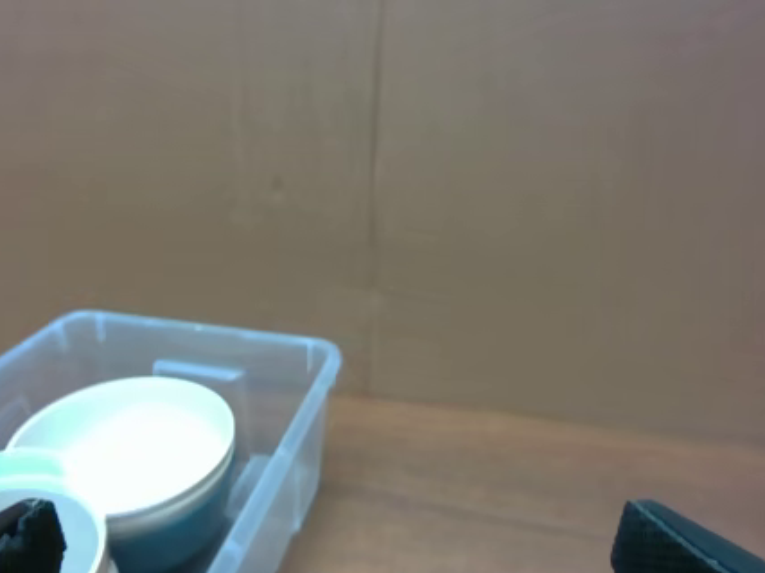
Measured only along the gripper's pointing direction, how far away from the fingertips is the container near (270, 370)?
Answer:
386 mm
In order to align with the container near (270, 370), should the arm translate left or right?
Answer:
Left
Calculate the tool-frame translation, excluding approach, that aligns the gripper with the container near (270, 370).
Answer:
Left by 57 mm and down by 187 mm
